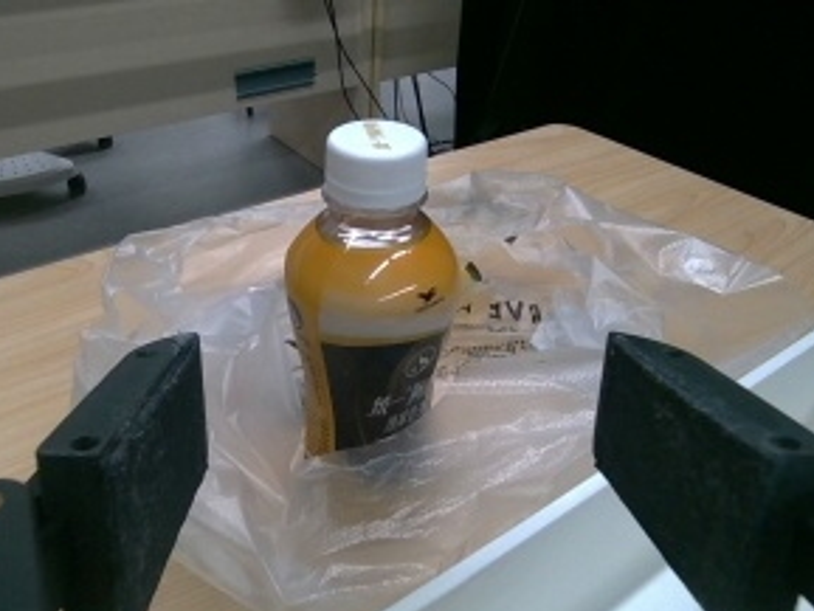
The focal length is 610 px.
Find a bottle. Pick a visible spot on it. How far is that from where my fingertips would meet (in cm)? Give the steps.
Where the fingertips would meet: pixel (390, 378), depth ≈ 11.4 cm
Bottle: pixel (376, 308), depth ≈ 18.3 cm
Forward = object depth - fingertip depth = 18.3 - 11.4 = 6.9 cm
Right of the fingertips ≈ 0.2 cm
Down from the fingertips ≈ -1.6 cm
Distance = √(forward² + right² + down²) = √(6.9² + 0.2² + (-1.6)²) = 7.1 cm
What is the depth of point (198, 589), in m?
0.245
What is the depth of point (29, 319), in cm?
37.8
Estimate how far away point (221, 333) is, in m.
0.243
